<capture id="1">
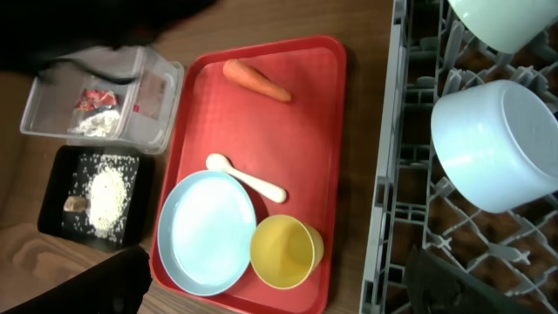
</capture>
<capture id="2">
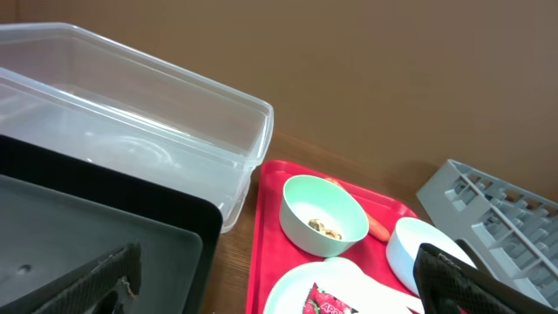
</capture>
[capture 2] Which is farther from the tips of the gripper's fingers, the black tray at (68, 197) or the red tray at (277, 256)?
black tray
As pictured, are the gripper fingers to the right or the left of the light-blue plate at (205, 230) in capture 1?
right
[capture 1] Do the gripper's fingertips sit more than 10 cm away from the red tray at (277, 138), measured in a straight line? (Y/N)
Y
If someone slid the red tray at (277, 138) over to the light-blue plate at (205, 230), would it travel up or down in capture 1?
down
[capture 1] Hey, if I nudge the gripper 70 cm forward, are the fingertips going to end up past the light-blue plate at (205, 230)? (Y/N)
Y
